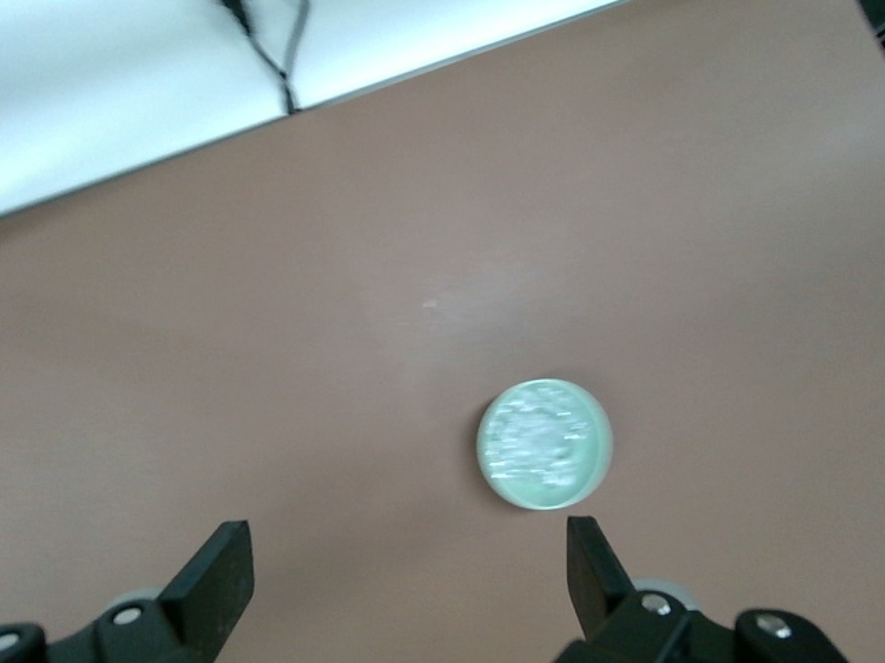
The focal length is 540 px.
the bowl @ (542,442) left/right of gripper: Right
